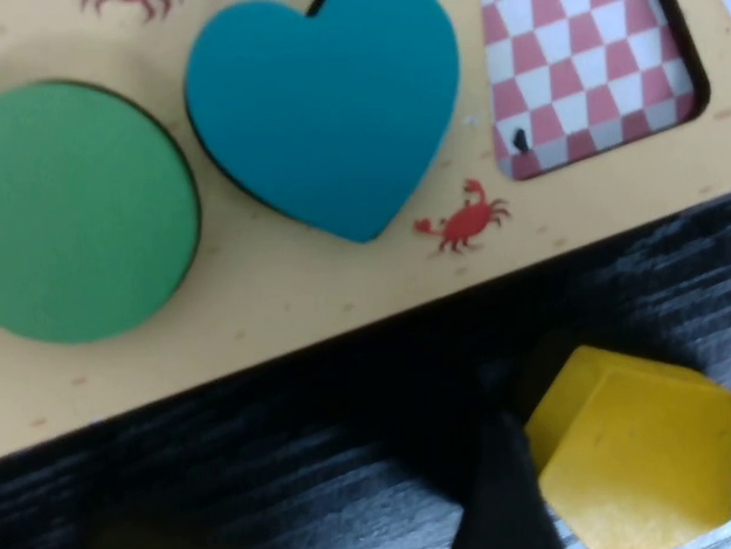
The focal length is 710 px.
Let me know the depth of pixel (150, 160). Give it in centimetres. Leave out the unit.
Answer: 9
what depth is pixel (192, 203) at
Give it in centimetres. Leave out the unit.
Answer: 9
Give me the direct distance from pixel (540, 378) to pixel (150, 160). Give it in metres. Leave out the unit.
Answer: 0.07
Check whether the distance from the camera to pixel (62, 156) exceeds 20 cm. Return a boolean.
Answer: False
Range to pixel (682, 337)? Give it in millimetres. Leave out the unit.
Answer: 125
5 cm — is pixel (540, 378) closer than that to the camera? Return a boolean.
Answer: False
